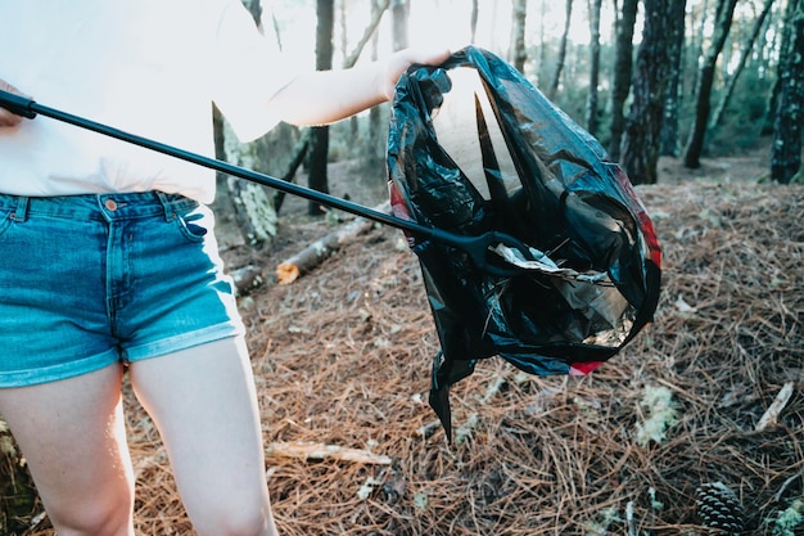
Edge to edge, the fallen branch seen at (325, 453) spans 1.3 inches.
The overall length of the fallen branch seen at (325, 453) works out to 11.1 inches.
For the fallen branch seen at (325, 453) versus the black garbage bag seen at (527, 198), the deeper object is the fallen branch.
